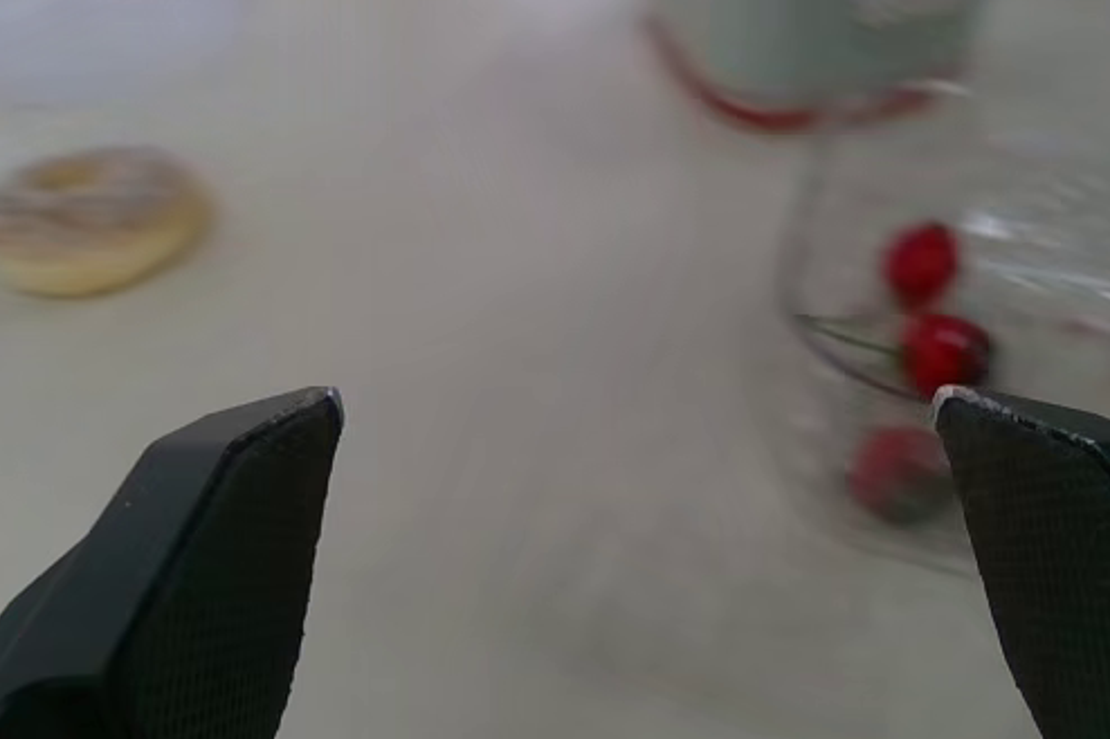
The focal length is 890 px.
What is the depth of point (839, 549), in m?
0.256
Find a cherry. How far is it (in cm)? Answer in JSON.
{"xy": [924, 261], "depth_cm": 31.0}
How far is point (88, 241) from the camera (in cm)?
35.2
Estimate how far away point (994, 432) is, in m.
0.089
